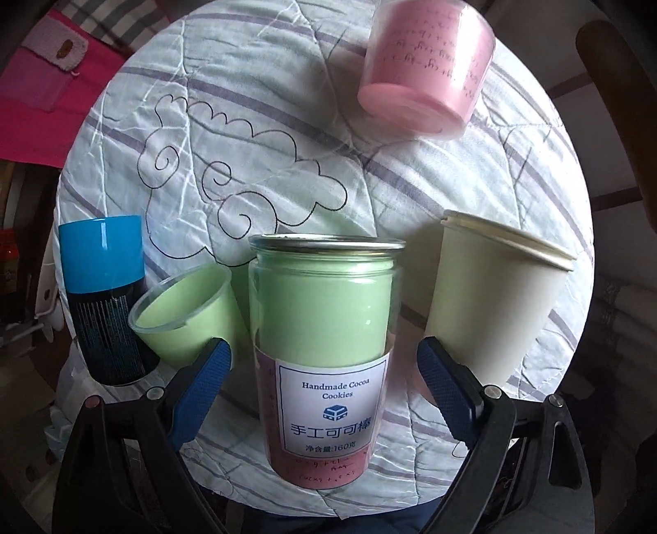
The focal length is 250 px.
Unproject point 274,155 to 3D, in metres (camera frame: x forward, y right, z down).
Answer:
(0.150, -0.031, -0.074)

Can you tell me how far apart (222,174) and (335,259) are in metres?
0.111

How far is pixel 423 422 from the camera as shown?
6.92 inches

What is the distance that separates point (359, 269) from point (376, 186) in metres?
0.076

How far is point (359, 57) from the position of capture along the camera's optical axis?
0.132m

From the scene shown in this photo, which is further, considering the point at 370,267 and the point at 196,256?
the point at 196,256

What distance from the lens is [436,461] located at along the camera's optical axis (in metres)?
0.181

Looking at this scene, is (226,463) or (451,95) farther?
(226,463)

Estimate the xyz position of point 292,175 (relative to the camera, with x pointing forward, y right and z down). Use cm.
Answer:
(15.2, -1.9, -6.0)

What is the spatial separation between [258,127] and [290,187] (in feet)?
0.160

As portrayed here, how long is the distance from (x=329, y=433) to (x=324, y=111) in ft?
0.611

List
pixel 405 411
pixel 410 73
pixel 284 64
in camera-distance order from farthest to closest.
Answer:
pixel 405 411
pixel 284 64
pixel 410 73

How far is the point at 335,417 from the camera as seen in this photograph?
10.3 cm

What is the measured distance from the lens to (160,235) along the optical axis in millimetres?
163

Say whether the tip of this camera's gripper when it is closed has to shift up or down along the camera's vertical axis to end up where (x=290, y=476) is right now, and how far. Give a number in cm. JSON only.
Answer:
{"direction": "down", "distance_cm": 8.6}

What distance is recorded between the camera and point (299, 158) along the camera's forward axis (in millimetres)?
150

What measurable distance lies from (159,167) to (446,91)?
19.5 centimetres

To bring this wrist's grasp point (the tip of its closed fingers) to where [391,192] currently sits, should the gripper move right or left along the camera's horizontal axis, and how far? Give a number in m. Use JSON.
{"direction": "right", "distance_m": 0.043}

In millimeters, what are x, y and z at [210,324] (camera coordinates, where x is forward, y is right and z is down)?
(118, -57, 27)

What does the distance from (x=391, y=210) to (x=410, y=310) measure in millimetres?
67

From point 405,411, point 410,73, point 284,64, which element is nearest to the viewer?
point 410,73

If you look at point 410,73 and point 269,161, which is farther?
point 269,161

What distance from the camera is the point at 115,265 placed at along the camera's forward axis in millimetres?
131

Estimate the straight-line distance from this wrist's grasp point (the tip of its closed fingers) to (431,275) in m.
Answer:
0.083

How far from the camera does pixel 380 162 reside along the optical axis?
14.7cm

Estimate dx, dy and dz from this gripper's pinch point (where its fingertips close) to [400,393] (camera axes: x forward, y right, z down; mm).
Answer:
(42, 60, 59)

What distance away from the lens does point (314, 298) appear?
0.319 feet
